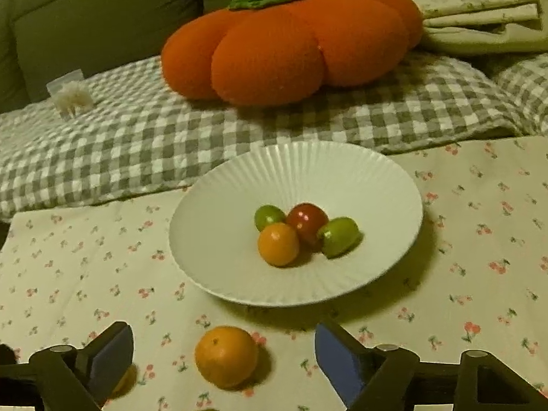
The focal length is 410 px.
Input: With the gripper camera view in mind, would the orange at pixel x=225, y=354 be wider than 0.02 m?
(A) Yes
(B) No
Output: A
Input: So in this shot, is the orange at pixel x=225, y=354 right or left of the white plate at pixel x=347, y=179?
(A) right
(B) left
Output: B
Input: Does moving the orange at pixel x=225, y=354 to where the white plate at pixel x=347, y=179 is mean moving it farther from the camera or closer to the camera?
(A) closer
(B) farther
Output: B
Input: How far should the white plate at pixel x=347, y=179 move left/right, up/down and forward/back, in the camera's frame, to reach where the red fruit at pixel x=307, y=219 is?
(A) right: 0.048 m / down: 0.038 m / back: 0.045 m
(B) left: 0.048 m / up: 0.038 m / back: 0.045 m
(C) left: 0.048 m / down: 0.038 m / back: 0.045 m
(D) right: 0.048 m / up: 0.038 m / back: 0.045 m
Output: C
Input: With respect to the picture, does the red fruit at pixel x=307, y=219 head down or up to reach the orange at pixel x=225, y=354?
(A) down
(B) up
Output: A
